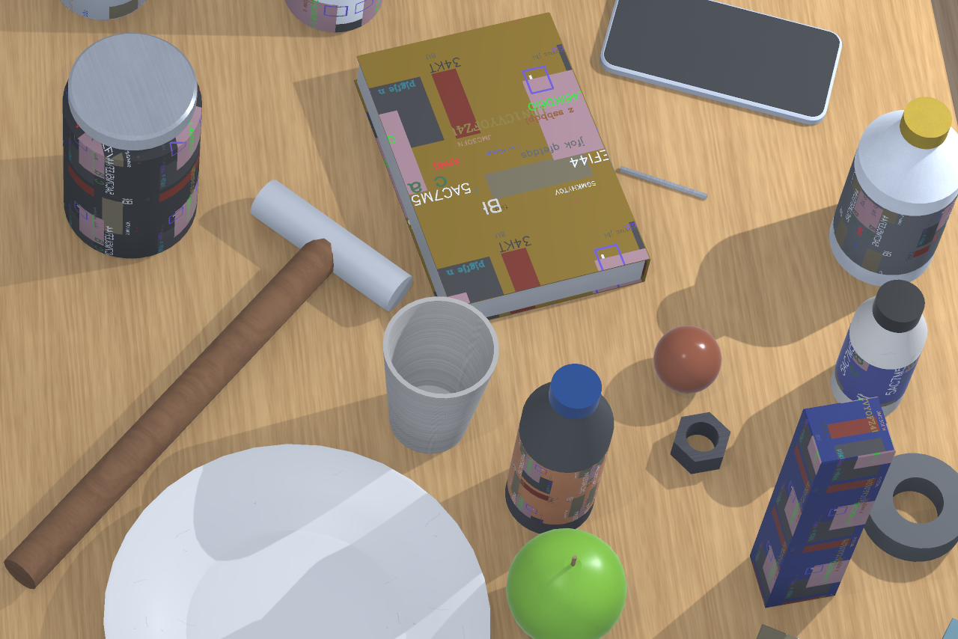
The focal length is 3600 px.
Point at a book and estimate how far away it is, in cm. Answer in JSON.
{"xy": [501, 168], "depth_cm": 229.9}
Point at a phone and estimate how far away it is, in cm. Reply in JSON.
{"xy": [724, 54], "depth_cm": 238.5}
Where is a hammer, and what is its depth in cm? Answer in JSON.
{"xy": [214, 368], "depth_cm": 221.3}
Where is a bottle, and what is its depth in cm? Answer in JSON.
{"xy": [897, 194], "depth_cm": 222.7}
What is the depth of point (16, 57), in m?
2.341
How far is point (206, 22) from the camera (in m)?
2.368
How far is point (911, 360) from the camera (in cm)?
221.1
